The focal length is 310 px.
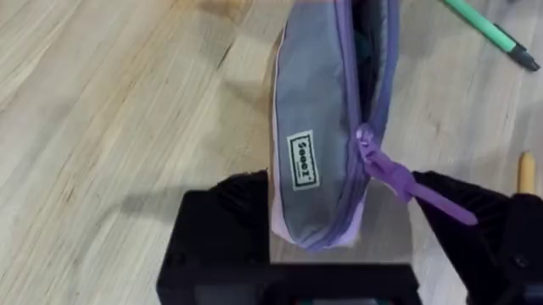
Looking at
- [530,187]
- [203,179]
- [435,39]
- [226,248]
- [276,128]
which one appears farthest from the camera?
[435,39]

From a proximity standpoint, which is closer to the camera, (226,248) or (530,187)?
(226,248)

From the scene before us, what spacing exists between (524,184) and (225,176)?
0.273 meters

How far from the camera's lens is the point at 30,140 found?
24.9 cm

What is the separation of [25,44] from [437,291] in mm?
409

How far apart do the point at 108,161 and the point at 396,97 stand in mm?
264

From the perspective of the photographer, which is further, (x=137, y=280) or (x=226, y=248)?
(x=137, y=280)

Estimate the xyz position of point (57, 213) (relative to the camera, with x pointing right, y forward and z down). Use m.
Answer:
(-0.164, 0.239, 0.044)

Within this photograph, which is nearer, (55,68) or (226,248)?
(226,248)

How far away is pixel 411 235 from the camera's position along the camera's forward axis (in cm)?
26.6

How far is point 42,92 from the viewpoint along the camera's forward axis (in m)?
0.259

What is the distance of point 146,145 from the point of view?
0.847 ft

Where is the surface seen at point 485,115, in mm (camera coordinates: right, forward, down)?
(212, 301, -39)

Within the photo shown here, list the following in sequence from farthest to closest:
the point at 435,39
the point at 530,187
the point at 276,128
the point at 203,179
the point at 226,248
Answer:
the point at 435,39, the point at 530,187, the point at 203,179, the point at 276,128, the point at 226,248

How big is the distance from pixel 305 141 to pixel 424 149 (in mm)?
143

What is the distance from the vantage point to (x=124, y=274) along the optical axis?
23.4 centimetres

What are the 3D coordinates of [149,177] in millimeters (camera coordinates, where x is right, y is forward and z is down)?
(-97, 252, 18)

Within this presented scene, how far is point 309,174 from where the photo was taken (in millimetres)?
204

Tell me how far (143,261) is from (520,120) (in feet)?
1.212

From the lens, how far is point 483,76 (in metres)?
0.312

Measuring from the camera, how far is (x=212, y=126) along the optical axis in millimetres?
268

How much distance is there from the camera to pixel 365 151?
0.179 meters

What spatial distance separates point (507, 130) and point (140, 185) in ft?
1.129
